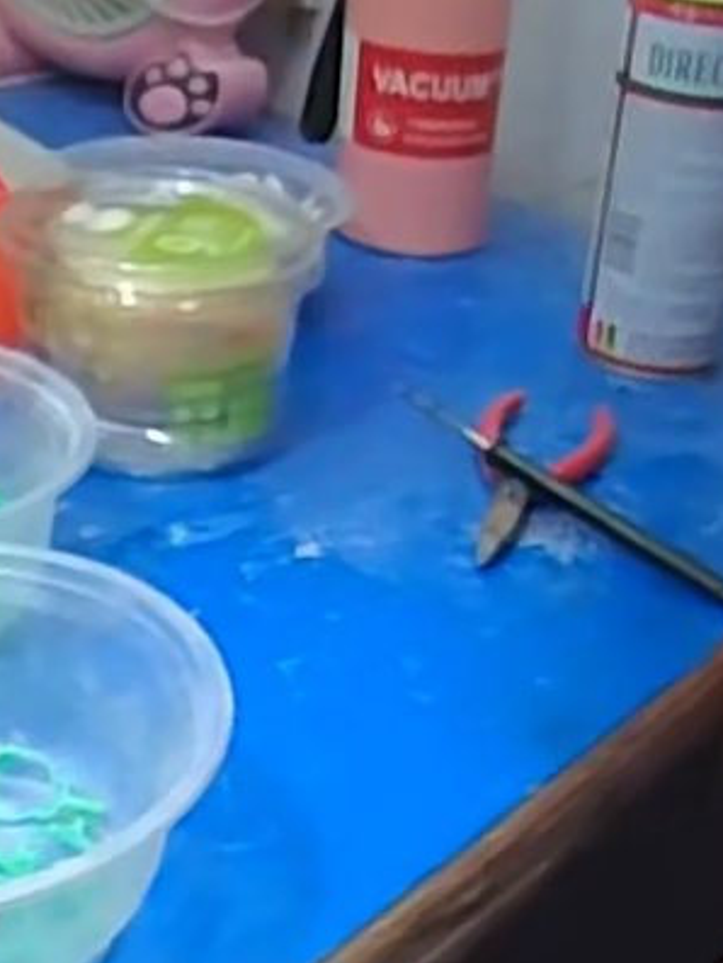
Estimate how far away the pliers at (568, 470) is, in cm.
59.2
